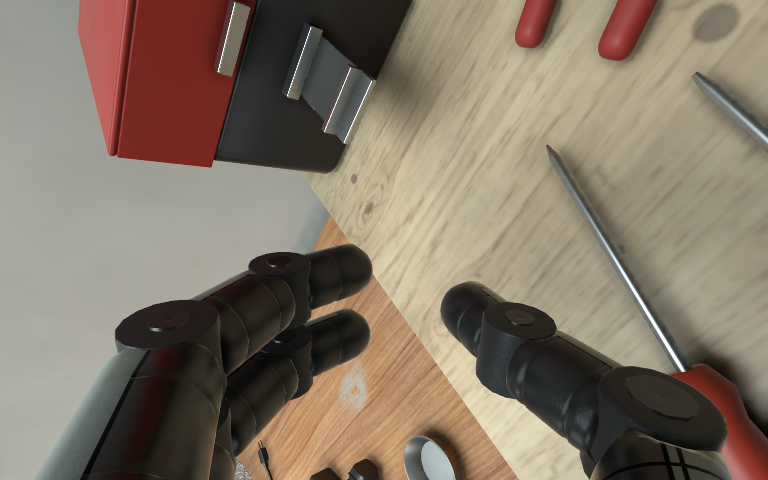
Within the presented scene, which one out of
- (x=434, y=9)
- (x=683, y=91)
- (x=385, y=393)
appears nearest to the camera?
(x=683, y=91)

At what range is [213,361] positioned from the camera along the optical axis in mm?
70

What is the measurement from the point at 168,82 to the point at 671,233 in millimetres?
240

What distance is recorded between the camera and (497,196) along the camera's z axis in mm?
205

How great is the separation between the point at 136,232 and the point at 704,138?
2.123 feet

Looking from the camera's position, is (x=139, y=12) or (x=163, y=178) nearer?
(x=139, y=12)

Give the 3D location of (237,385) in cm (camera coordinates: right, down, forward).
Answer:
(-3.4, 3.4, 9.2)

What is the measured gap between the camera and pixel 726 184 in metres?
0.138

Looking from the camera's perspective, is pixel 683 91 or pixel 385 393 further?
pixel 385 393

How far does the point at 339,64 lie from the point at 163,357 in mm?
184

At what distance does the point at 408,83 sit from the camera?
0.250 m

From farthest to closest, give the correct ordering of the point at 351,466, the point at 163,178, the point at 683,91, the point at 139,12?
the point at 351,466 → the point at 163,178 → the point at 139,12 → the point at 683,91

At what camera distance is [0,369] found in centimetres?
61.0

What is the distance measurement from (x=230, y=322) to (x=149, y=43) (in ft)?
0.565

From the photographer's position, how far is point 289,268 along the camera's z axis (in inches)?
3.97

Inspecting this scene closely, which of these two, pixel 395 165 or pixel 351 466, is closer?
pixel 395 165

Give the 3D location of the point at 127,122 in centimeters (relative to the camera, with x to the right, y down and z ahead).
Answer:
(-13.3, -6.1, 20.4)

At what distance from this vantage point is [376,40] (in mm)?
247

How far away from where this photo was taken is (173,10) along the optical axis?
0.182 meters

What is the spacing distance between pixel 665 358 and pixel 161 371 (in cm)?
17.2

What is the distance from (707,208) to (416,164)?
14.7 cm

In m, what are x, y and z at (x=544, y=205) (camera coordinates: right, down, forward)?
(0.076, -0.016, 0.186)

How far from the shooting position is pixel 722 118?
0.456ft
